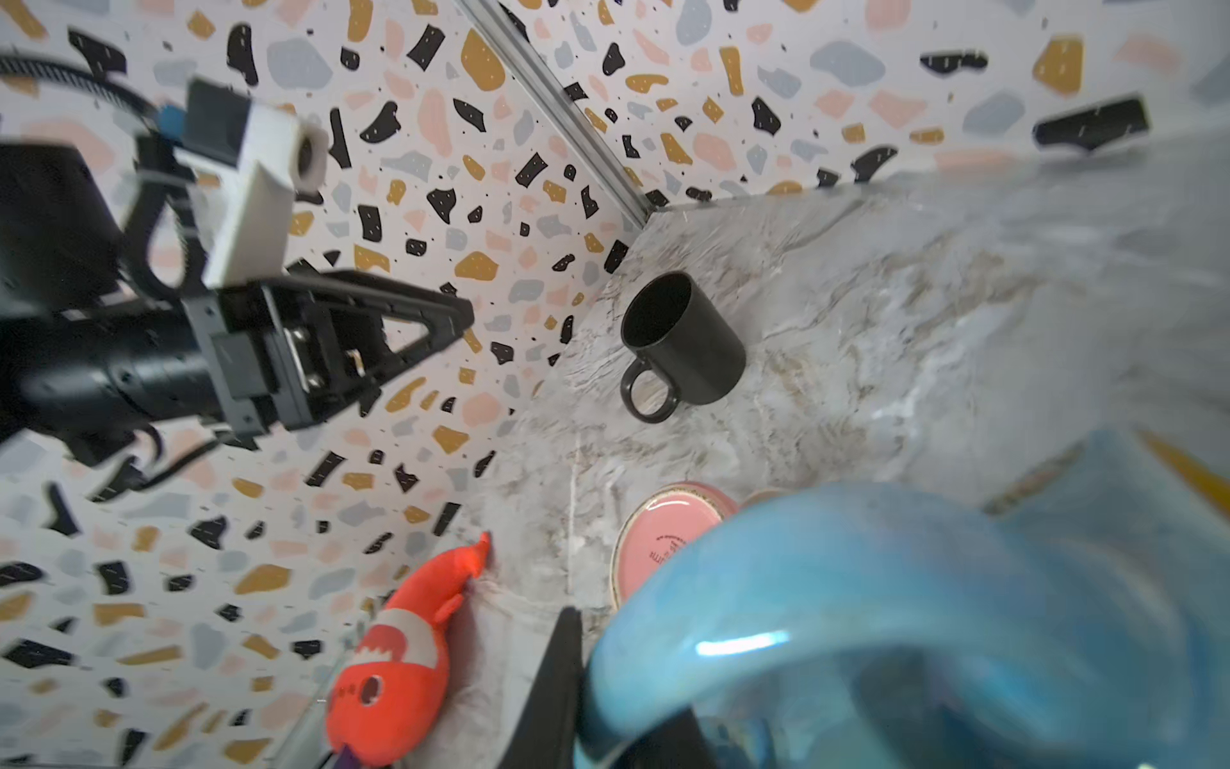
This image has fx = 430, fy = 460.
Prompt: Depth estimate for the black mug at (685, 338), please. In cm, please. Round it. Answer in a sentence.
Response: The estimated depth of the black mug at (685, 338) from the camera is 36 cm.

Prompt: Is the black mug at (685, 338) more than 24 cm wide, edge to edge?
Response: Nope.

